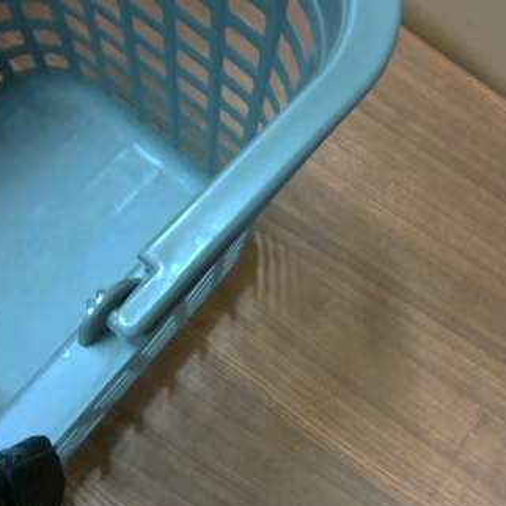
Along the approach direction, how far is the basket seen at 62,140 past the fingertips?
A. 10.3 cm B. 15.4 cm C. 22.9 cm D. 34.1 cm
D
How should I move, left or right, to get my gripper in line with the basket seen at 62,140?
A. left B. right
A
